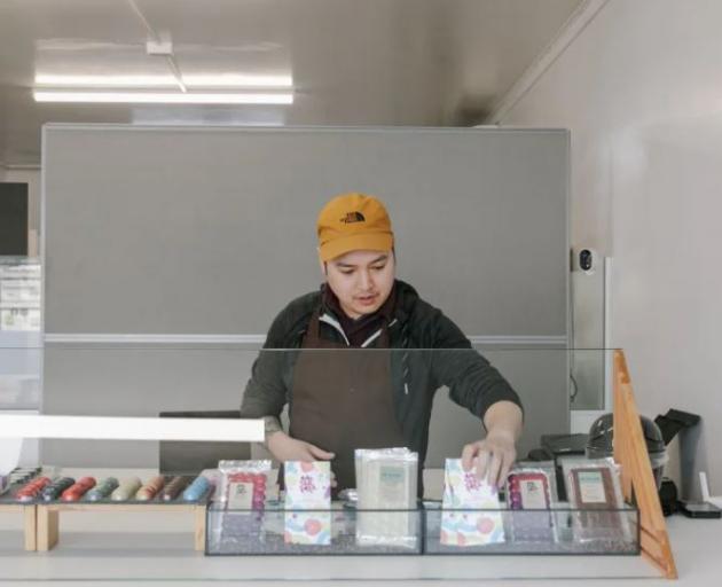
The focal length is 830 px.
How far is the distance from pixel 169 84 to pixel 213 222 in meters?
2.90

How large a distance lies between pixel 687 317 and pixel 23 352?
2.06m

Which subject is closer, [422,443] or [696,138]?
[422,443]

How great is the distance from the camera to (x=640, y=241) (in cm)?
320

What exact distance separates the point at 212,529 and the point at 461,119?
587 centimetres

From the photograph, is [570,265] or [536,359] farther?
[570,265]

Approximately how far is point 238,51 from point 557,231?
8.24 feet

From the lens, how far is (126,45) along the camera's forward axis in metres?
4.65

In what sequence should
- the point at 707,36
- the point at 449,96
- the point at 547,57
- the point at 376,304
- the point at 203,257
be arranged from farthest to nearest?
the point at 449,96, the point at 547,57, the point at 203,257, the point at 707,36, the point at 376,304

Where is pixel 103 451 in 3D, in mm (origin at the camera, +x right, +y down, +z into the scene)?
(-431, 264, 1396)

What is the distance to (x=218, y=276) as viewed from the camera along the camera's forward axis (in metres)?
3.04

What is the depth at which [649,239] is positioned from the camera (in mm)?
3096

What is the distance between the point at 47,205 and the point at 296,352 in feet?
6.30

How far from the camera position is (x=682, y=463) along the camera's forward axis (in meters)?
2.57

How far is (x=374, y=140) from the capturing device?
10.1 ft

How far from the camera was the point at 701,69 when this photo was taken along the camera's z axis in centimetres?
263

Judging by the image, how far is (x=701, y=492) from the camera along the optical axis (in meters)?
2.14

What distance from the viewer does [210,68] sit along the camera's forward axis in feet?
16.9

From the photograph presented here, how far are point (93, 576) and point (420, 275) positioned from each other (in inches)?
77.3

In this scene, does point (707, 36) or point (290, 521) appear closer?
point (290, 521)

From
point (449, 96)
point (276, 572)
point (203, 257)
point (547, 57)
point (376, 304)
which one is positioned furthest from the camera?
point (449, 96)

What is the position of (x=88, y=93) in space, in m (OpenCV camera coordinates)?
(-1.94, -1.43, 5.95)

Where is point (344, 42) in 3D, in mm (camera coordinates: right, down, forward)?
(-92, -1385, 4605)
